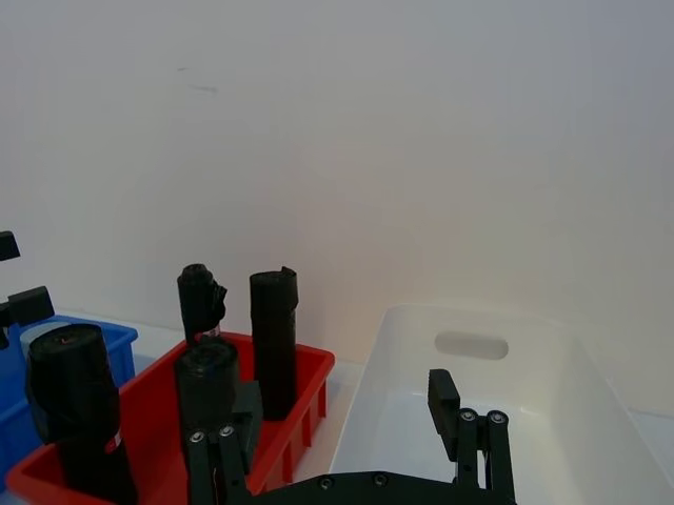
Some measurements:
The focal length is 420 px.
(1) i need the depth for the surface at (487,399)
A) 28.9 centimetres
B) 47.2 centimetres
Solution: B) 47.2 centimetres
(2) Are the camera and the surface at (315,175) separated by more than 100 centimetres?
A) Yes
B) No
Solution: B) No
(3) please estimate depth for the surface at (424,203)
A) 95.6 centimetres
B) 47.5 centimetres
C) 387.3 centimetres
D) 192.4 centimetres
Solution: B) 47.5 centimetres
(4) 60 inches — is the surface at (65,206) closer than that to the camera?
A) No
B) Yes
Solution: B) Yes
